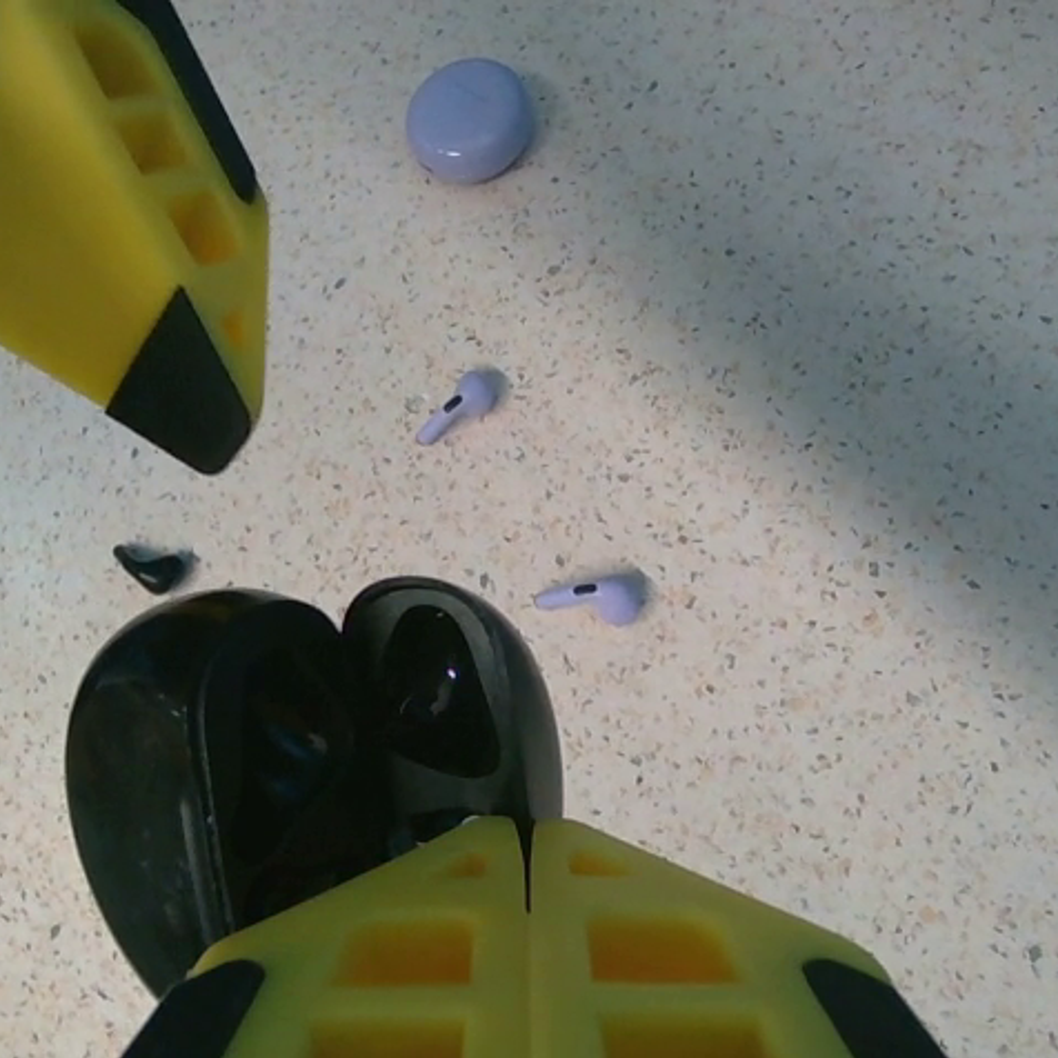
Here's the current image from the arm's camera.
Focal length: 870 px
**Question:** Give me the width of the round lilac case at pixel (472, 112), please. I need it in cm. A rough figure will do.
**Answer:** Approximately 5 centimetres.

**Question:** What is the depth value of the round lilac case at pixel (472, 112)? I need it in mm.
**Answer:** 323 millimetres, roughly.

